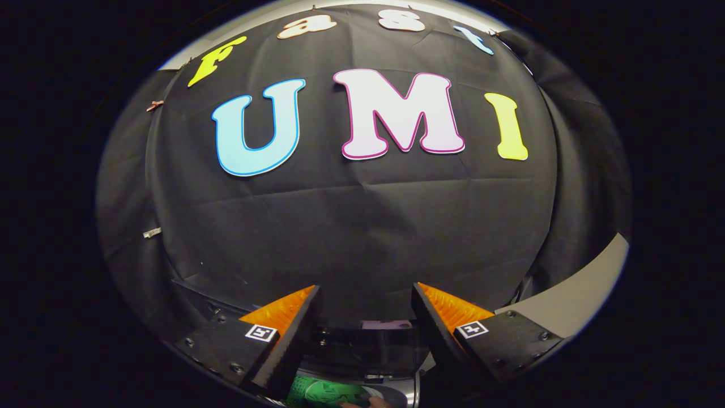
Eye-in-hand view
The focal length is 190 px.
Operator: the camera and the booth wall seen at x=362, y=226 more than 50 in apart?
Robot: no
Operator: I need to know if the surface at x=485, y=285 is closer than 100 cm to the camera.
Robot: yes
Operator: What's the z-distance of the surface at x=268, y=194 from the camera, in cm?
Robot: 45.9 cm
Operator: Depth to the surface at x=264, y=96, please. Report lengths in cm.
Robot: 37.6 cm
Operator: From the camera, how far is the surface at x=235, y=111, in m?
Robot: 0.376 m
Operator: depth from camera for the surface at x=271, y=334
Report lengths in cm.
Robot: 6.2 cm
